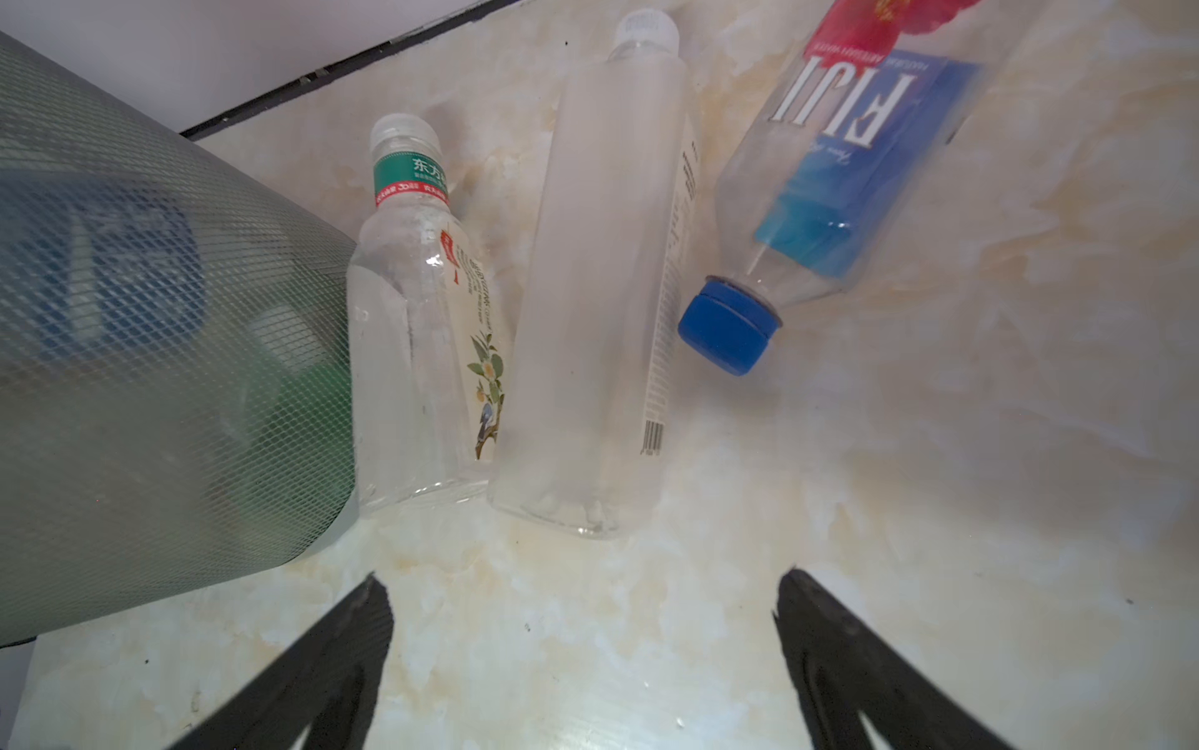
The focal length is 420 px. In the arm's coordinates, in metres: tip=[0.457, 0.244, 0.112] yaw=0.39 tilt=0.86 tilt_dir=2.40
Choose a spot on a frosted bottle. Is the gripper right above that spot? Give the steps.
Frosted bottle: at (431, 347)
Going straight down, the gripper lands at: (677, 545)
Gap right in the picture ~ -0.090 m
Gap up in the picture ~ 0.078 m
Picture right, in the arm's axes = (cos(yaw), sin(yaw)) = (cos(0.39), sin(0.39)) = (0.925, 0.380)
Picture up, in the arm's axes = (-sin(yaw), cos(yaw)) = (-0.380, 0.925)
Move = gap right * picture right + gap up * picture up = -0.090 * (0.925, 0.380) + 0.078 * (-0.380, 0.925) = (-0.113, 0.038) m
New position = tip + move = (0.457, 0.244) + (-0.113, 0.038) = (0.344, 0.282) m
Distance to move = sqrt((-0.113)**2 + 0.038**2) = 0.119 m
Lined up (within 0.02 m)? 0.119 >= 0.02, so no
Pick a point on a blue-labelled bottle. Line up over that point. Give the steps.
Blue-labelled bottle: at (880, 87)
Going straight down, the gripper lands at: (677, 545)
Gap right in the picture ~ 0.085 m
Gap up in the picture ~ 0.130 m
Picture right, in the arm's axes = (cos(yaw), sin(yaw)) = (cos(0.39), sin(0.39)) = (0.925, 0.380)
Picture up, in the arm's axes = (-sin(yaw), cos(yaw)) = (-0.380, 0.925)
Move = gap right * picture right + gap up * picture up = 0.085 * (0.925, 0.380) + 0.130 * (-0.380, 0.925) = (0.029, 0.153) m
New position = tip + move = (0.457, 0.244) + (0.029, 0.153) = (0.486, 0.397) m
Distance to move = sqrt(0.029**2 + 0.153**2) = 0.156 m
Lined up before the move (within 0.02 m)? 0.156 >= 0.02, so no
